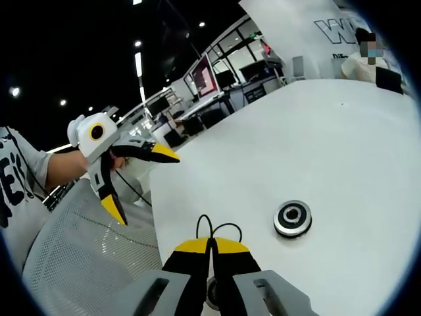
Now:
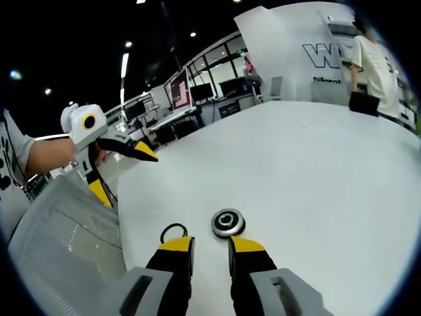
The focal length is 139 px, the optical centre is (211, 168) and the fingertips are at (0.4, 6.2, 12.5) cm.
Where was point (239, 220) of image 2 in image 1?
[307, 215]
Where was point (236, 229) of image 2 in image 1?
[304, 227]
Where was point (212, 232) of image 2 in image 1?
[274, 229]
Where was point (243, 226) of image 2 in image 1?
[309, 224]
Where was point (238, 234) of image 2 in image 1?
[303, 233]
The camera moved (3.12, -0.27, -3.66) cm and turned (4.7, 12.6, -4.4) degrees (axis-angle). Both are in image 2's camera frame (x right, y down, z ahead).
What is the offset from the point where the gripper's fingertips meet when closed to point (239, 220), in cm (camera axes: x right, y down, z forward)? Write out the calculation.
In image 1: (307, 215)
Lens distortion: too large to triangulate
Depth ≈ 16.2 cm
Right of the camera ≈ 3.4 cm
Down from the camera ≈ 6.4 cm
Offset = (right, down, depth) − fingertips = (3.4, 6.4, 16.2) − (0.4, 6.2, 12.5) = (3.0, 0.2, 3.7) cm
Between the fingers? no
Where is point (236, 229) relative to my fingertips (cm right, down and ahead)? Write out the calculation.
In image 1: (304, 227)
Lens distortion: too large to triangulate
Depth ≈ 15.4 cm
Right of the camera ≈ 3.1 cm
Down from the camera ≈ 7.3 cm
Offset = (right, down, depth) − fingertips = (3.1, 7.3, 15.4) − (0.4, 6.2, 12.5) = (2.7, 1.1, 2.9) cm
Between the fingers? no
